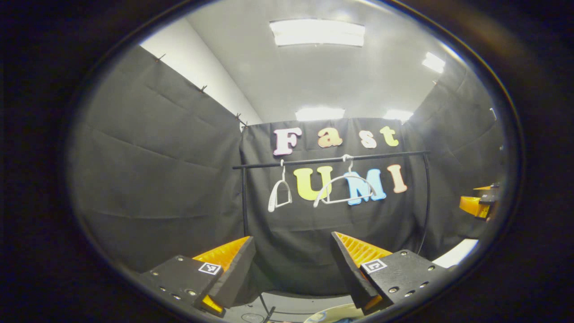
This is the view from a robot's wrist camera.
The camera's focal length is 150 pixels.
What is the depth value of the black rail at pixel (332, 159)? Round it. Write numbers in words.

Fifty-six centimetres

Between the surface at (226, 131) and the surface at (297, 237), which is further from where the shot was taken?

The surface at (226, 131)

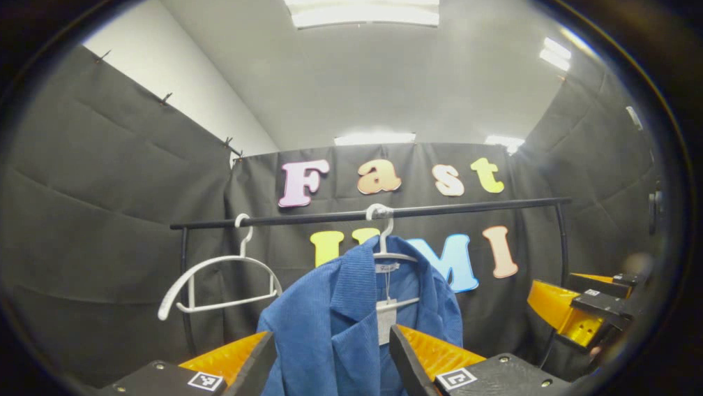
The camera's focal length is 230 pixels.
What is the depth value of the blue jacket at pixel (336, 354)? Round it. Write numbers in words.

Twenty-three centimetres

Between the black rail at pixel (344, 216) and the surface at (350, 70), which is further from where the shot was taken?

The surface at (350, 70)

